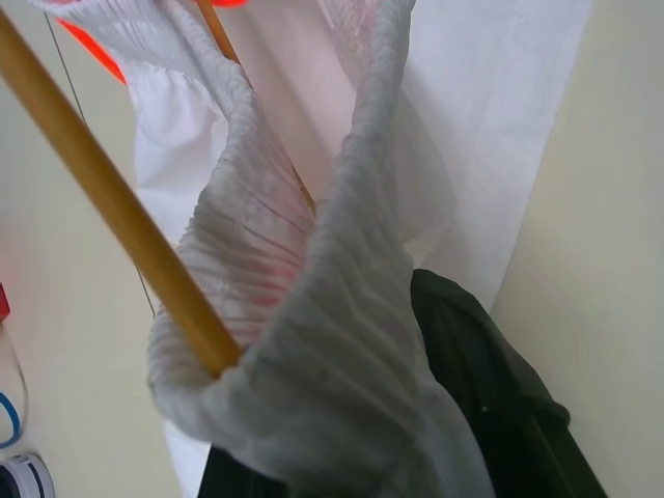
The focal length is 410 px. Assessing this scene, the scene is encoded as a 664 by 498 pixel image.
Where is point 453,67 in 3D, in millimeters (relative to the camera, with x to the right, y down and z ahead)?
(50, -75, 166)

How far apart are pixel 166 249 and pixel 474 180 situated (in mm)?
130

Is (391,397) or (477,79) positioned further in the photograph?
(477,79)

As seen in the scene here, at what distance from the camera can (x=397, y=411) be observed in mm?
65

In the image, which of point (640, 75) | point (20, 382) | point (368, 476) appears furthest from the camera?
point (20, 382)

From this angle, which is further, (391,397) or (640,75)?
(640,75)

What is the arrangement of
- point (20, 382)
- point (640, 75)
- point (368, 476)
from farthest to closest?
point (20, 382), point (640, 75), point (368, 476)

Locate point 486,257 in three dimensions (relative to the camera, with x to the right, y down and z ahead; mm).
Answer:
(60, 2, 159)

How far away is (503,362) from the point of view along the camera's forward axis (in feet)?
0.222

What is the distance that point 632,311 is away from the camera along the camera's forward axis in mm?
136

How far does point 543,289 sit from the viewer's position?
5.87 inches

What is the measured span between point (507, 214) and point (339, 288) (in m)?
0.108

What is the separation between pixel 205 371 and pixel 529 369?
5.3cm

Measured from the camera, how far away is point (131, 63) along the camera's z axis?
0.133 meters

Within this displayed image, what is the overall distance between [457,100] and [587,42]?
0.047 m

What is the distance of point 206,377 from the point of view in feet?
0.211

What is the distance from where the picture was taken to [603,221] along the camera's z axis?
0.141 m

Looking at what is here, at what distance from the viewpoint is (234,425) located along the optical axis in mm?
57

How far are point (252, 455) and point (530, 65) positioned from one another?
161 millimetres

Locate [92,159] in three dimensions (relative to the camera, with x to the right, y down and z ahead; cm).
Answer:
(-3.5, -1.4, 6.0)

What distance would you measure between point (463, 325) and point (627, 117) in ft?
0.379

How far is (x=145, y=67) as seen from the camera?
13.3cm

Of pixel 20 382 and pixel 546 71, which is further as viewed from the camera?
pixel 20 382
